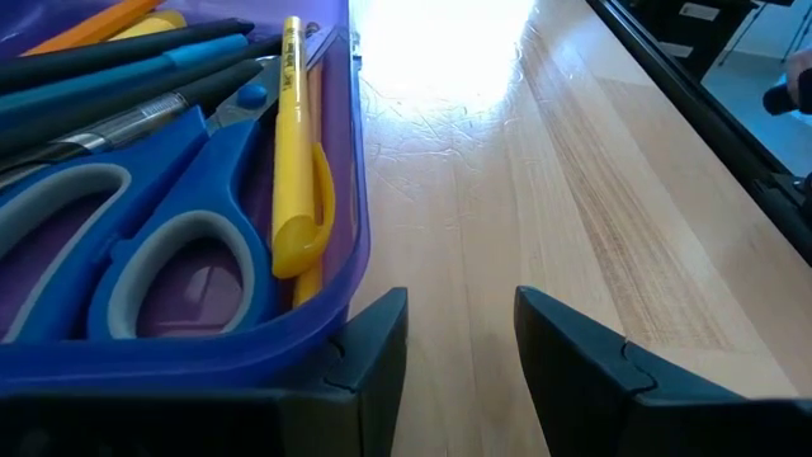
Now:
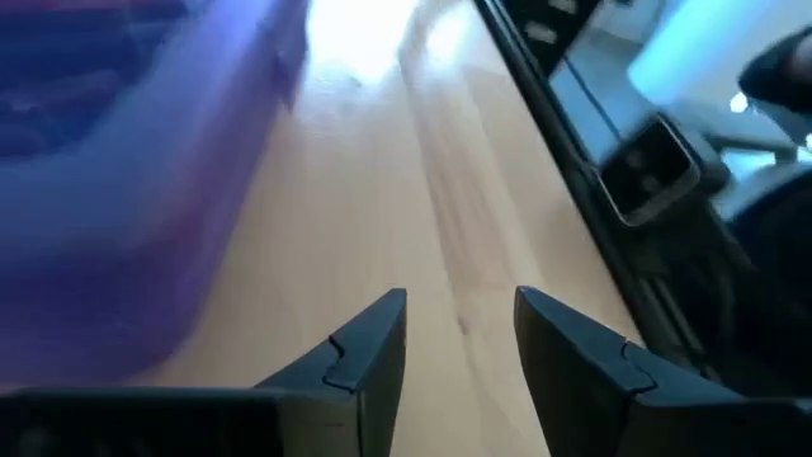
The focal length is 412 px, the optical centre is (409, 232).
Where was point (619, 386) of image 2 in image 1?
on the gripper
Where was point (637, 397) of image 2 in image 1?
on the gripper
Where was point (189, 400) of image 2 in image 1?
on the gripper
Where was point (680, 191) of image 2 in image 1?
out of view
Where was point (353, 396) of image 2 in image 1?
on the gripper
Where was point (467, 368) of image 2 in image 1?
hidden
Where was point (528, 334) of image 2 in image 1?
on the gripper
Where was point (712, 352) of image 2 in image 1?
out of view
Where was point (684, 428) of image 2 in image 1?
on the gripper
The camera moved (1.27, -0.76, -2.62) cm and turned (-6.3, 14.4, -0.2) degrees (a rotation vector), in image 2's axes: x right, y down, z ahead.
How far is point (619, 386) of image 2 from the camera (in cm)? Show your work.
Same point in image 1: it moves with the camera, so can't triangulate
Depth ≈ 5.8 cm
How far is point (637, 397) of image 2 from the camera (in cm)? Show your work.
Same point in image 1: it moves with the camera, so can't triangulate
Depth ≈ 5.5 cm
